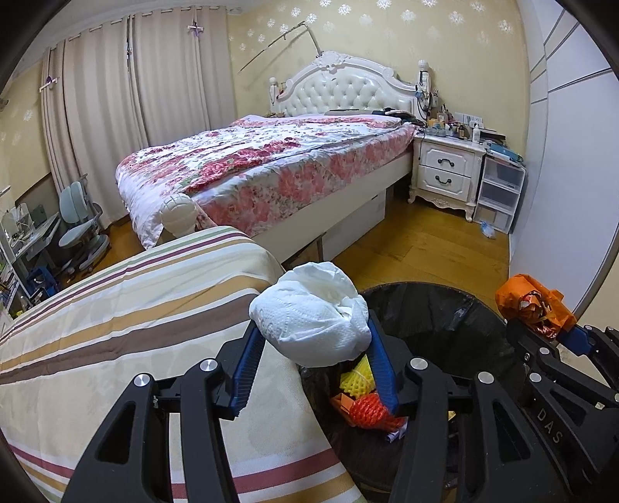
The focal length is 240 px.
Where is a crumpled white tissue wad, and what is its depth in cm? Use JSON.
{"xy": [310, 313], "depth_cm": 9.1}
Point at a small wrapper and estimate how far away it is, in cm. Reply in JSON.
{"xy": [488, 228], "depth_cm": 133.2}
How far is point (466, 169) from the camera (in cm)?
129.4
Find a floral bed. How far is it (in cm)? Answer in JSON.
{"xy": [263, 166], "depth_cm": 69.0}
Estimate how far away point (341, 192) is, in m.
1.019
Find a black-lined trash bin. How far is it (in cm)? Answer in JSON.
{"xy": [445, 310], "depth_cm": 28.8}
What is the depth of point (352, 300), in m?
0.107
